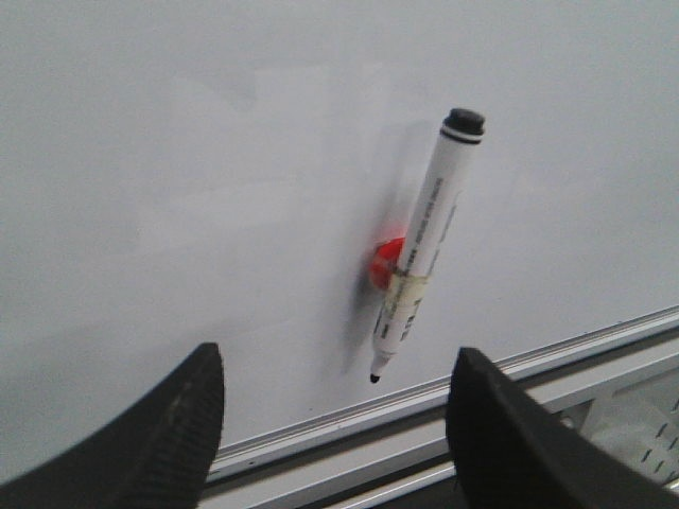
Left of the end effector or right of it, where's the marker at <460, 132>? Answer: right
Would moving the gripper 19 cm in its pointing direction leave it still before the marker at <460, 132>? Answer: No.
